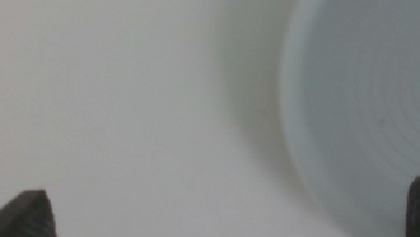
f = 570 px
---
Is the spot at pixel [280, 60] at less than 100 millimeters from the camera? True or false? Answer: False.
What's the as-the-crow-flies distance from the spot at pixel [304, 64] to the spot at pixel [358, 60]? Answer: The distance of the spot at pixel [304, 64] from the spot at pixel [358, 60] is about 26 millimeters.
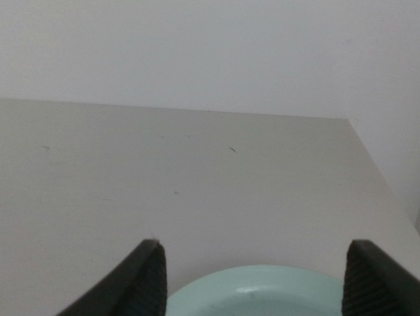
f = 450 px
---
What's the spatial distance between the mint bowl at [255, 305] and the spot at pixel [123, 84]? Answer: distance from the mint bowl at [255, 305] to the spot at pixel [123, 84] is roughly 405 millimeters
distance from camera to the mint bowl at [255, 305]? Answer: Along the camera's viewing axis, the mint bowl at [255, 305] is 327 millimeters out.
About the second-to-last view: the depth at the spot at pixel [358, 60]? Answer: The picture puts the spot at pixel [358, 60] at a depth of 272 millimeters.
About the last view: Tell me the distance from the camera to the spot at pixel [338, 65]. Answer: The camera sees the spot at pixel [338, 65] at a depth of 620 millimeters.
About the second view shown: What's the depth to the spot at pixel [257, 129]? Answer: From where the picture was taken, the spot at pixel [257, 129] is about 607 millimeters away.
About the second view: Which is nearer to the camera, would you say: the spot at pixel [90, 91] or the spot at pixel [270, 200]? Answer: Looking at the spot at pixel [90, 91] and the spot at pixel [270, 200], what sits nearer the lens is the spot at pixel [270, 200].
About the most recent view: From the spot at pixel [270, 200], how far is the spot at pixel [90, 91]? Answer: From the spot at pixel [270, 200] to the spot at pixel [90, 91] it is 328 millimeters.
